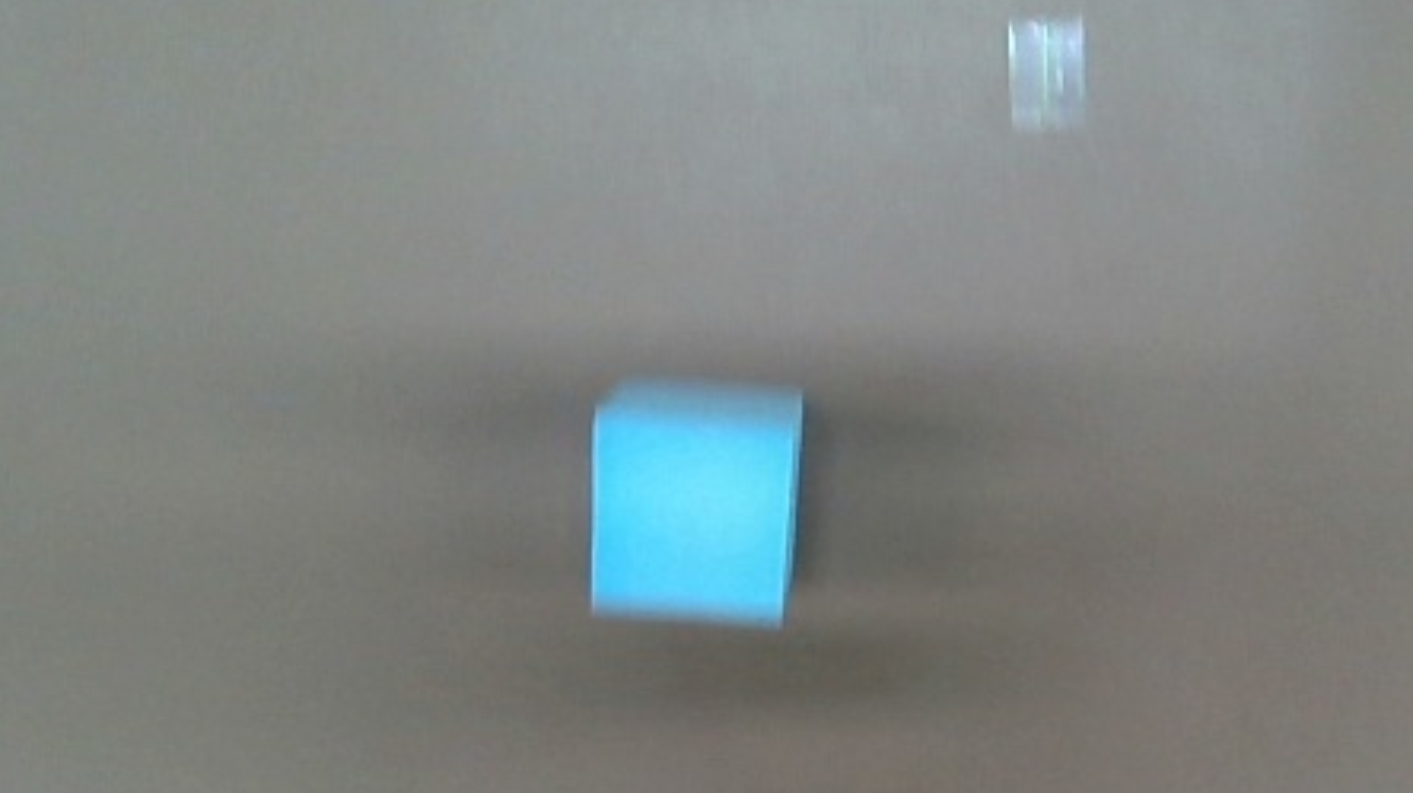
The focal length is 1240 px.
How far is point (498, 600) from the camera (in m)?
0.45
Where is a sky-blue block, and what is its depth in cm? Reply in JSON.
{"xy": [698, 463], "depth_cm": 37.0}
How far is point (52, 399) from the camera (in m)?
0.42
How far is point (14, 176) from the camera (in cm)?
39.6
